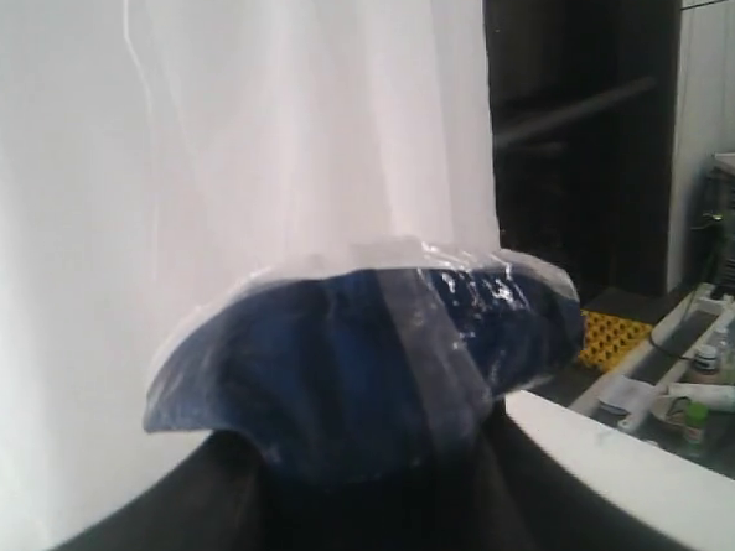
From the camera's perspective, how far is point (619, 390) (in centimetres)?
175.2

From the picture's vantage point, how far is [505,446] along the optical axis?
0.087m

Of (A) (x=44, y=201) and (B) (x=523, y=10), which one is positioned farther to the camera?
(B) (x=523, y=10)

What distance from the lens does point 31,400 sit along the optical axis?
0.505m

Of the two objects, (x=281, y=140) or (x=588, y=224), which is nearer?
(x=281, y=140)

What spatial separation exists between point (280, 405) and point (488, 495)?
0.035 metres

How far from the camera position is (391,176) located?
69.4 cm

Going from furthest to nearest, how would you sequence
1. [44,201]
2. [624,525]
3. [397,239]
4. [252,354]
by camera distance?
1. [397,239]
2. [44,201]
3. [252,354]
4. [624,525]

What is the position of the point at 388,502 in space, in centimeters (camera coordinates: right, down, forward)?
(0.3, 3.3, 9.1)

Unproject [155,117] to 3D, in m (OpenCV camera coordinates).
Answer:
(-0.177, -0.132, 0.503)

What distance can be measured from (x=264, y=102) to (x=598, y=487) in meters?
0.511

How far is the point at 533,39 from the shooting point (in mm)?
2030

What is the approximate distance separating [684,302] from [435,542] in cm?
266.8

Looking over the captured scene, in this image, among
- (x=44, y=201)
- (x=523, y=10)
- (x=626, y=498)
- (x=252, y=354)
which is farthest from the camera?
(x=523, y=10)

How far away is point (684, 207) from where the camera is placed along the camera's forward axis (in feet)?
7.707

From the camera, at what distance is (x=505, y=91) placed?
2003 mm

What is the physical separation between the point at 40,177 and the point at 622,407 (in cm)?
159.7

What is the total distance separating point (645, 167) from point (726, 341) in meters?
0.672

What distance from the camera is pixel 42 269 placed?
1.580ft

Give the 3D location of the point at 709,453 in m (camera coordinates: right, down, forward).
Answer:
(0.862, 0.448, 1.592)

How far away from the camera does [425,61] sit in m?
0.684

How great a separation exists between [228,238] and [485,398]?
1.659 feet

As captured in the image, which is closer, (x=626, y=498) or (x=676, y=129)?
(x=626, y=498)
